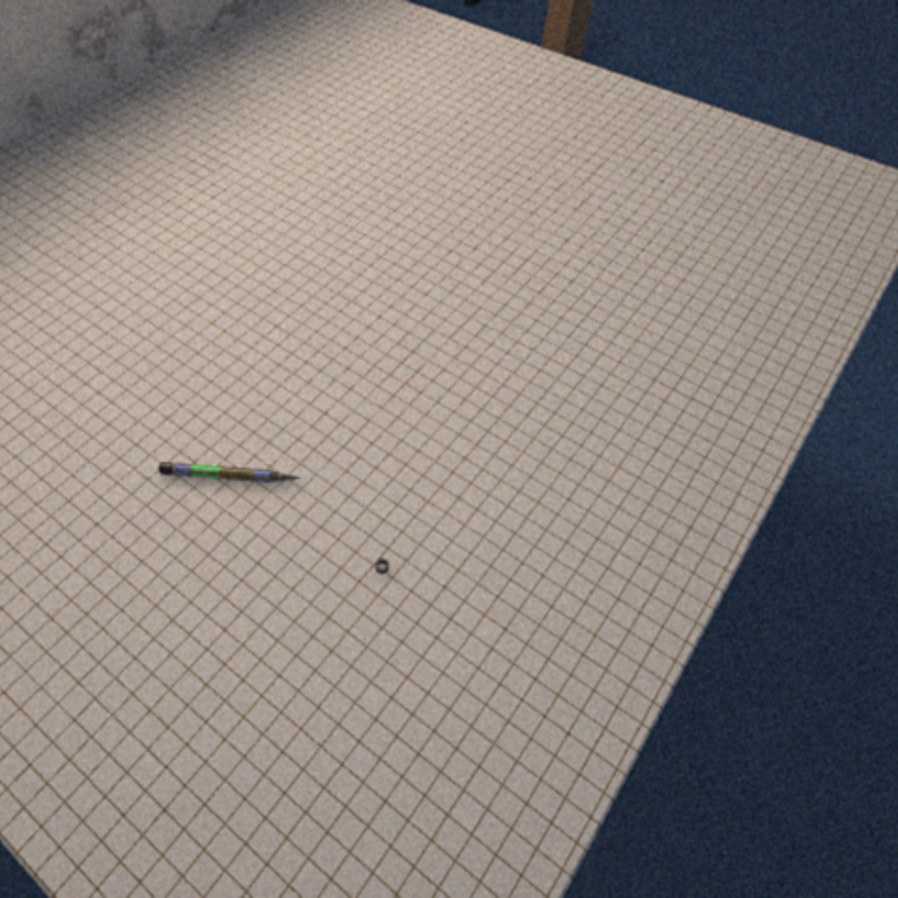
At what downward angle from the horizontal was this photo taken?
approx. 55 degrees
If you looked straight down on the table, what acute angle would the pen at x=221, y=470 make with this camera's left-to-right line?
approx. 2 degrees
